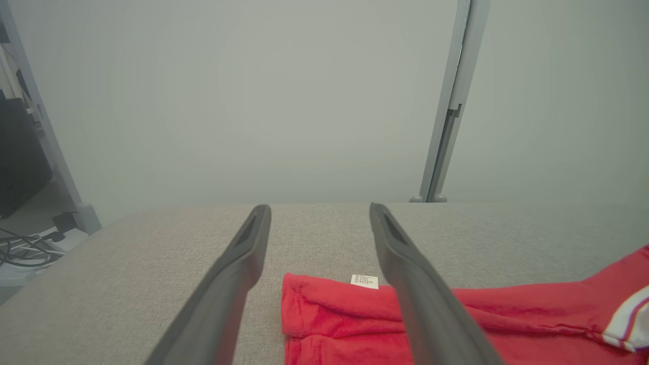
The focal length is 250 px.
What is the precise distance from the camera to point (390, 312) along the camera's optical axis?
20.9cm

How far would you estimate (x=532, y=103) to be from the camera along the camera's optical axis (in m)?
0.654

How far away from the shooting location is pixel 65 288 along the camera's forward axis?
0.836 ft

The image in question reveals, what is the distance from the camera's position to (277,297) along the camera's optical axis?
246mm

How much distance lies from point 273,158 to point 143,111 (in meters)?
0.320

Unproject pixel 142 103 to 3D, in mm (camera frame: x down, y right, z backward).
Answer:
(-211, -429, -560)

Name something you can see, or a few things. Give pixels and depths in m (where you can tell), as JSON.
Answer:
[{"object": "label", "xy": [364, 280]}, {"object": "post", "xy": [454, 103], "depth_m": 0.652}]

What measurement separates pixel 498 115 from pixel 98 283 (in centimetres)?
88.6

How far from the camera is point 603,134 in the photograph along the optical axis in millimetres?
702

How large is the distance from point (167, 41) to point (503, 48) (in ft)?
2.593

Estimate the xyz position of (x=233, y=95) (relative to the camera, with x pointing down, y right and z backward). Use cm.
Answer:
(-23.5, -22.0, -58.0)

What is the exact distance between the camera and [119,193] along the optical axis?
0.648 meters

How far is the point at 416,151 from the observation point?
69.4 centimetres

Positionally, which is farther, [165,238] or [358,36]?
[358,36]

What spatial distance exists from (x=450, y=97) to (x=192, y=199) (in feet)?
2.457

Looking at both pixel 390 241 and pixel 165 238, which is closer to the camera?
pixel 390 241

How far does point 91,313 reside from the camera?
22.7cm

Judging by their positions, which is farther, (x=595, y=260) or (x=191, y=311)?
(x=595, y=260)
